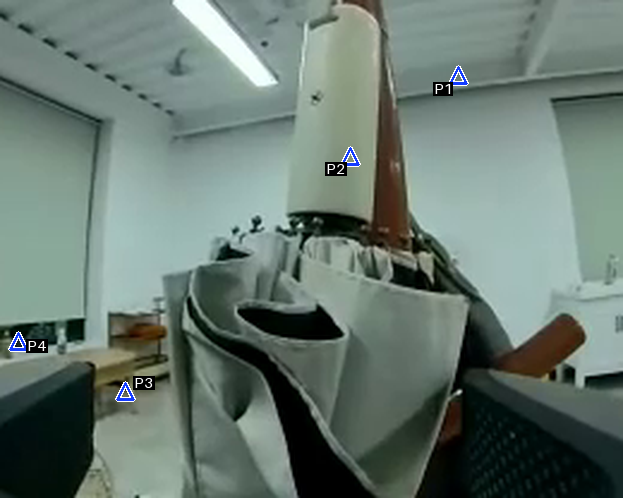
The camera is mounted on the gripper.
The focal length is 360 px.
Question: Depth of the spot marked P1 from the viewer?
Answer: 294cm

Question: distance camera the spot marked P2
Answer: 13cm

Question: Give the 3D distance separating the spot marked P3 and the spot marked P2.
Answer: 312cm

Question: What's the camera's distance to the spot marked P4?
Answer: 232cm

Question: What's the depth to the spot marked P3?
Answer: 261cm

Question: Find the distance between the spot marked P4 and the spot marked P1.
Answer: 436cm

